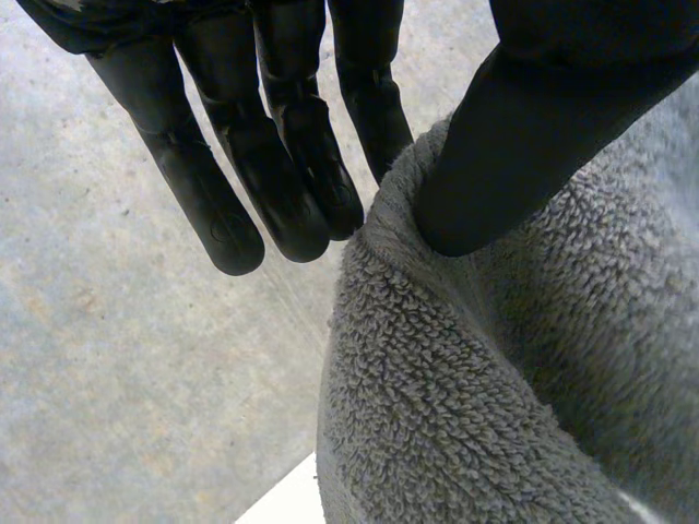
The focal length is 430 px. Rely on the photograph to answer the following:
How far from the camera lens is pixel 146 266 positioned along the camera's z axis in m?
0.652

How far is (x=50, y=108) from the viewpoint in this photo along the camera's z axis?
621 mm

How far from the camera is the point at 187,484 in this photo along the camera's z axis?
0.650 meters

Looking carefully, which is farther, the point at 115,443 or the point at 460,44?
the point at 460,44

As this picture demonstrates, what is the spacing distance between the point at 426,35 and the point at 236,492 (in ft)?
3.025

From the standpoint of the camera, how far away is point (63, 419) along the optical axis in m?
0.599

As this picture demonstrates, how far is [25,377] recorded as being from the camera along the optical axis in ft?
1.925

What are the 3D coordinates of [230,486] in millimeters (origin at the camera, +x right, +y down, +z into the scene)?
(-189, 349, 672)

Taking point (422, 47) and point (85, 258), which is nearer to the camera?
point (85, 258)

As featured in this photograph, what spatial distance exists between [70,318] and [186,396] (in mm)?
202

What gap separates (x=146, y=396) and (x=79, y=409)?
8.9 centimetres

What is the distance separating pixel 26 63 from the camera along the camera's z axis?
615 mm

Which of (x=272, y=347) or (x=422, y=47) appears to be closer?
(x=272, y=347)

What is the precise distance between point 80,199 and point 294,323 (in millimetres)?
376

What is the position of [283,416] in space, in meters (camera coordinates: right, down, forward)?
(-0.112, 0.251, 0.711)

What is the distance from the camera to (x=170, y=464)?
64.4cm

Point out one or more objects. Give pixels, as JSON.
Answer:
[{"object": "grey towel", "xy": [481, 393]}]

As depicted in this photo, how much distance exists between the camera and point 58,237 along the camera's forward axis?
0.613m
